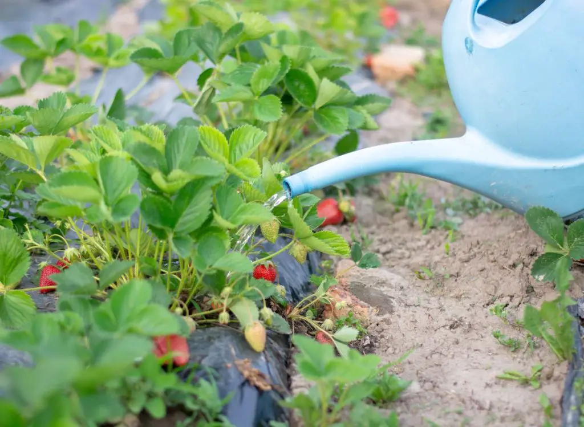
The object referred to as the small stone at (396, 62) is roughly 11 centimeters long.
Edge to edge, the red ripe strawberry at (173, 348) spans 3 centimeters.
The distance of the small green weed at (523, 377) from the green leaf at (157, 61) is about 57 centimeters.
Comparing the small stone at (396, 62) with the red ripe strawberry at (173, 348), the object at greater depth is the small stone.
